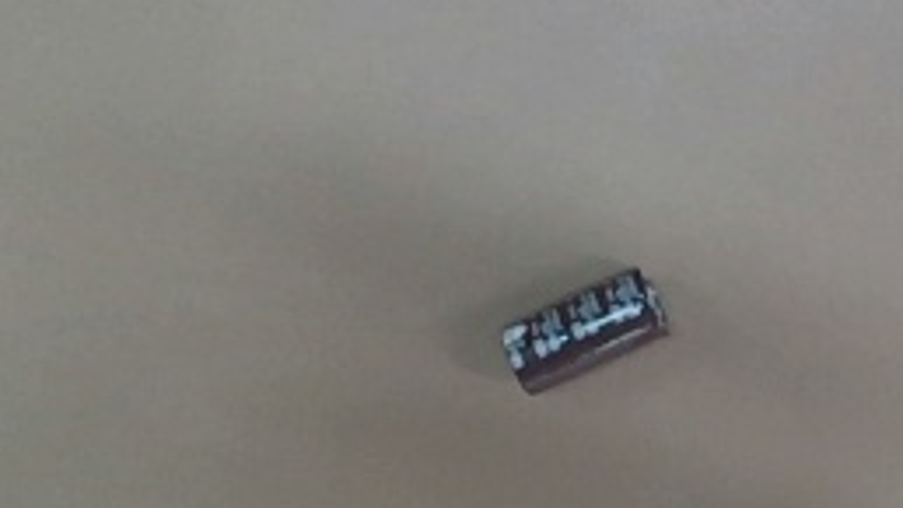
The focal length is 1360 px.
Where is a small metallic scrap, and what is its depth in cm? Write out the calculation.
Pixel: (607, 320)
Opposite edges: (509, 363), (656, 297)
Apparent size = √((656 − 509)² + (363 − 297)²) = 161 px
Physical size ≈ 6.3 cm
Distance from the camera = focal length × physical size ÷ apparent size = 1360 × 6.3 ÷ 161 = 53.2 cm
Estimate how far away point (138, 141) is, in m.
0.547
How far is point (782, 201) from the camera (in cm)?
54.6
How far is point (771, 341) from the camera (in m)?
0.556
